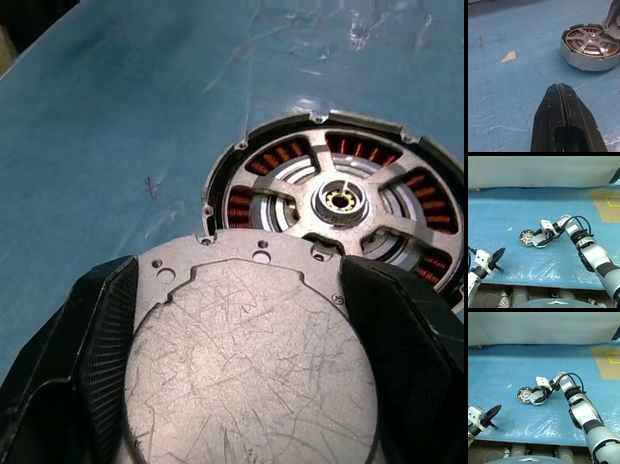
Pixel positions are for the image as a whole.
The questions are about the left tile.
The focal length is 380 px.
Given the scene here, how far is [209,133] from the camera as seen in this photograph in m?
0.187

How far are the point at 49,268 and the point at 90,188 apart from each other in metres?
0.041

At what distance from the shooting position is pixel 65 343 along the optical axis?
0.062 meters

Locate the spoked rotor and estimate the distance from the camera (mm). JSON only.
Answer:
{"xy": [340, 204], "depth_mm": 141}

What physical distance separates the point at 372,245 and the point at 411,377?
77 millimetres

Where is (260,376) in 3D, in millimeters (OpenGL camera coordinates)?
(6, -30, -80)

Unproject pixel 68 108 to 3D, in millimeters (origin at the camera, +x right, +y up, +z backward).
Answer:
(-85, 64, -191)

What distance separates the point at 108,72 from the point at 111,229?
0.105m

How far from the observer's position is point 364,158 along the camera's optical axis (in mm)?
155

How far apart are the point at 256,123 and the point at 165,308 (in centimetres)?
12.8

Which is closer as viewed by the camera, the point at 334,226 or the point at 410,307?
the point at 410,307

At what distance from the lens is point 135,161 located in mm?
175

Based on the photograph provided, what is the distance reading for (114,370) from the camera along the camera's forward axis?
0.073 metres

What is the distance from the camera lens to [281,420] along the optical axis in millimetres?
75

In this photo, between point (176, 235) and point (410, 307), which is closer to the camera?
point (410, 307)

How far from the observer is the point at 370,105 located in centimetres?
20.5

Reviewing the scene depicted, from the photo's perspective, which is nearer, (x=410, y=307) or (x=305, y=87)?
(x=410, y=307)

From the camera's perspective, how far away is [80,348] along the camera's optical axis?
6.1 cm
